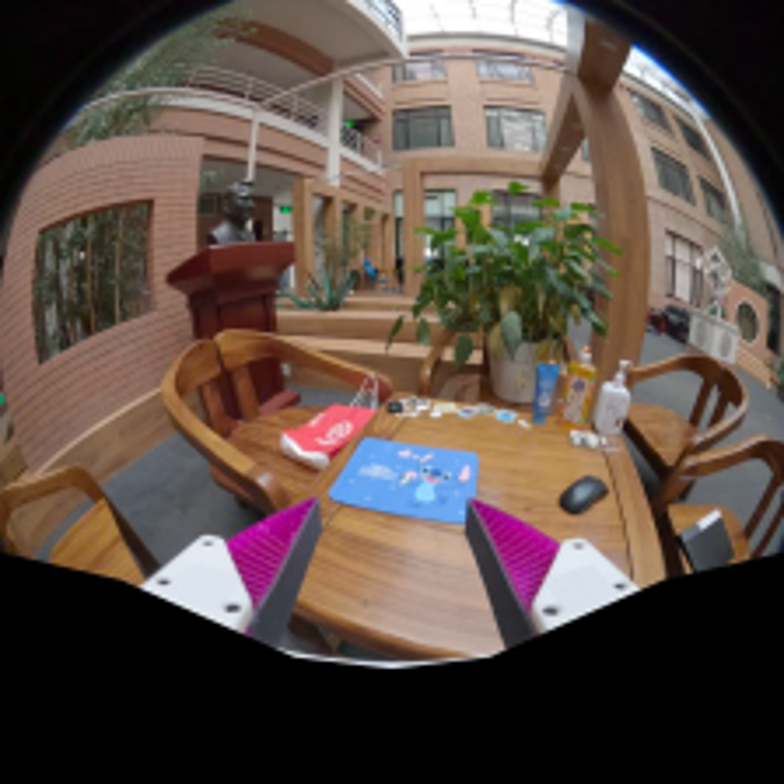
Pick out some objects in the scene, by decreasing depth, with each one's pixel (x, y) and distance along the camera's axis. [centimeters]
1. red wooden podium: [225, 285]; 136.1 cm
2. dark bust sculpture: [239, 194]; 127.3 cm
3. red bag: [330, 432]; 96.7 cm
4. blue tube: [547, 376]; 70.0 cm
5. orange bottle: [579, 386]; 65.8 cm
6. white pump bottle: [614, 400]; 62.8 cm
7. wooden chair: [246, 460]; 61.0 cm
8. blue mouse pad: [435, 484]; 55.0 cm
9. black computer mouse: [586, 491]; 45.2 cm

